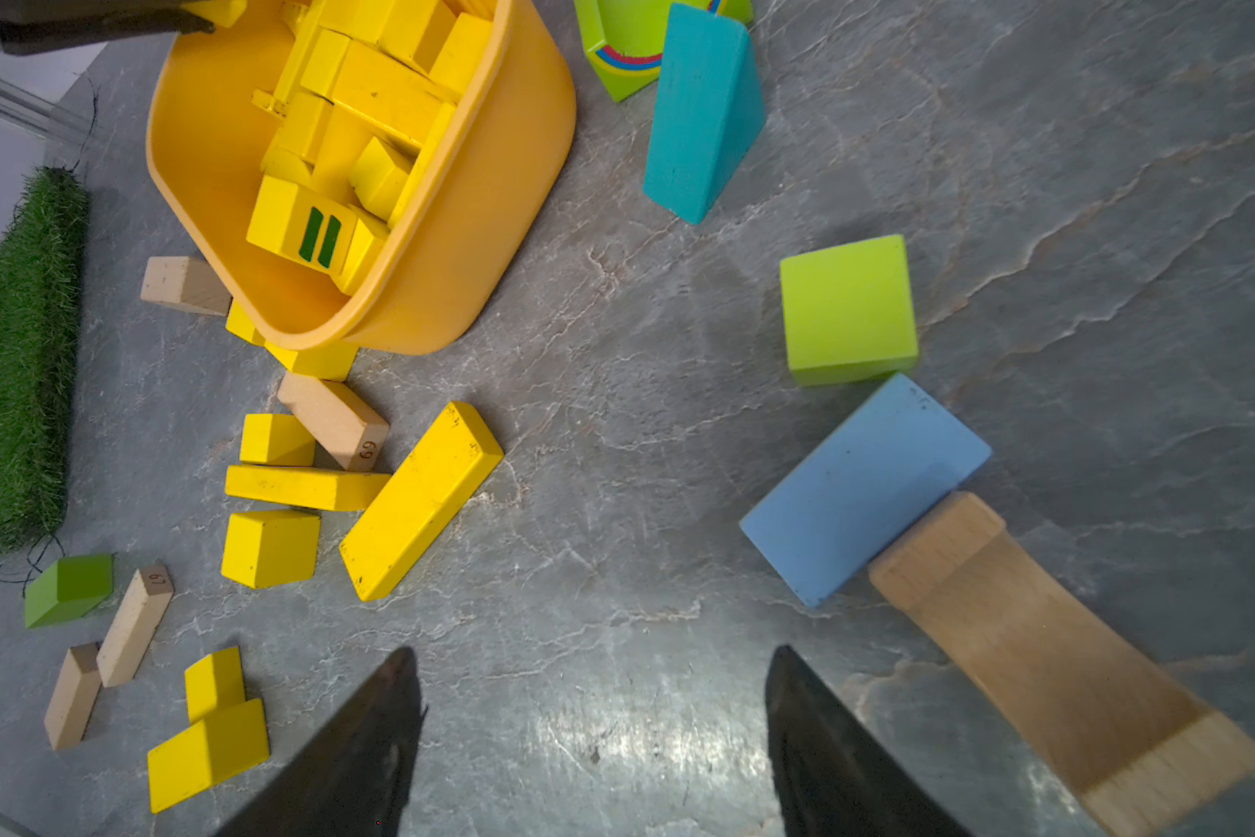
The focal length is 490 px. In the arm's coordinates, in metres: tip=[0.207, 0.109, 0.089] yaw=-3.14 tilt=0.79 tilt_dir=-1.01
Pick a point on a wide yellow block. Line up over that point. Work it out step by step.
Wide yellow block: at (455, 456)
Spot straight below the gripper: (701, 605)
Error right in the picture ≈ -0.096 m
Error up in the picture ≈ 0.047 m
Picture right, in the arm's axes = (cos(yaw), sin(yaw)) = (cos(-3.14), sin(-3.14)) = (-1.000, -0.002)
Picture up, in the arm's axes = (-sin(yaw), cos(yaw)) = (0.002, -1.000)
Move = error right * picture right + error up * picture up = -0.096 * (-1.000, -0.002) + 0.047 * (0.002, -1.000) = (0.096, -0.047) m
New position = tip + move = (0.207, 0.109) + (0.096, -0.047) = (0.303, 0.062) m
Length of the move = sqrt(0.096^2 + (-0.047)^2) = 0.107 m
Lined up already (within 0.02 m)? 0.107 >= 0.02, so no
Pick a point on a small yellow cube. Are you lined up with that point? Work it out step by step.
Small yellow cube: at (213, 677)
Spot straight below the gripper: (701, 605)
Error right in the picture ≈ -0.266 m
Error up in the picture ≈ -0.060 m
Picture right, in the arm's axes = (cos(yaw), sin(yaw)) = (cos(-3.14), sin(-3.14)) = (-1.000, -0.002)
Picture up, in the arm's axes = (-sin(yaw), cos(yaw)) = (0.002, -1.000)
Move = error right * picture right + error up * picture up = -0.266 * (-1.000, -0.002) + (-0.060) * (0.002, -1.000) = (0.266, 0.061) m
New position = tip + move = (0.207, 0.109) + (0.266, 0.061) = (0.473, 0.170) m
Length of the move = sqrt(0.266^2 + 0.061^2) = 0.273 m
Lined up (within 0.02 m)? 0.273 >= 0.02, so no
